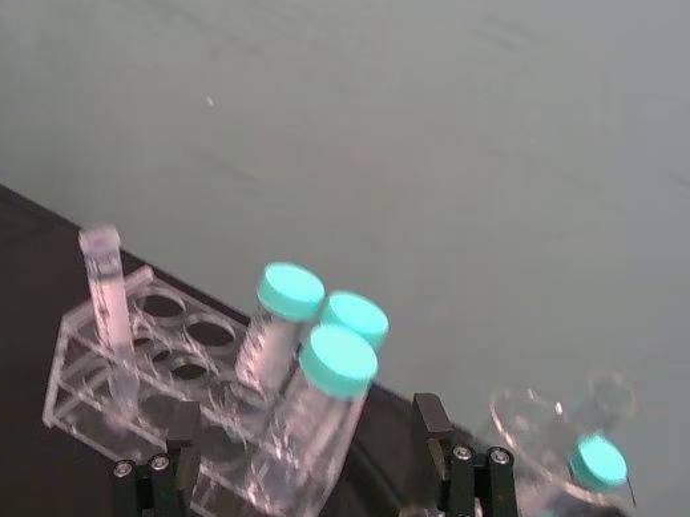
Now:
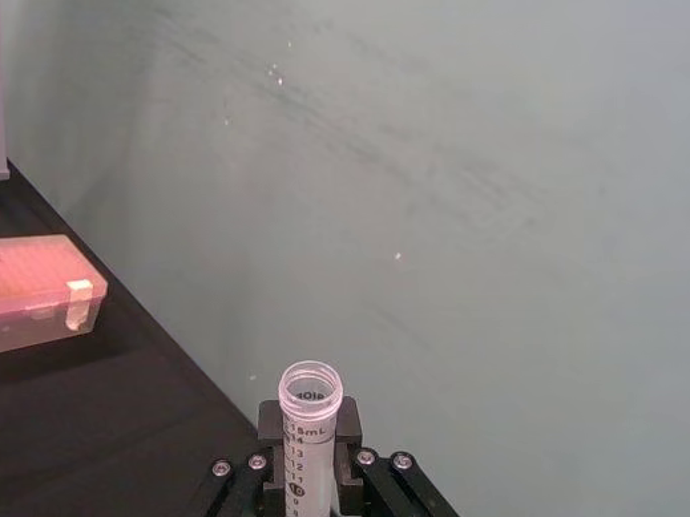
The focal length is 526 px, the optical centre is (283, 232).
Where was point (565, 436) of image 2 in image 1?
[366, 222]
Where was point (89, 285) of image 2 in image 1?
out of view
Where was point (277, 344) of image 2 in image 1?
[111, 215]
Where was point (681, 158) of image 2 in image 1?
out of view
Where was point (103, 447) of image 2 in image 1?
out of view
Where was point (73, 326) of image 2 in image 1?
out of view
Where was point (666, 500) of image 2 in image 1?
[438, 247]
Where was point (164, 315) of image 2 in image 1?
out of view
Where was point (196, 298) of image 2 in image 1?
[16, 191]
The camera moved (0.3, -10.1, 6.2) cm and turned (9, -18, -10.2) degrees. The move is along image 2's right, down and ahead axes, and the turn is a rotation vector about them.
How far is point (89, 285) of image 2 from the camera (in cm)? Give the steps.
In image 1: out of view, so can't triangulate
Depth by eye ≈ 43.4 cm
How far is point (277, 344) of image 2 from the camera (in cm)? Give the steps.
In image 1: (111, 215)
Lens distortion: small
Without the rotation = (111, 215) rotated by (-9, 18, 10.2) degrees = (279, 282)
Shift in y = 282 - 344 = -62 px
Pixels from centre = 282 - 232 = 50 px
Depth = (focal length * move down - pixels from centre * move ahead) / shift = (526 * (-10.1) - 50 * 6.2) / (-62) = (-5312.6 - 310) / (-62) = -5622.6 / (-62) = 90.7 cm
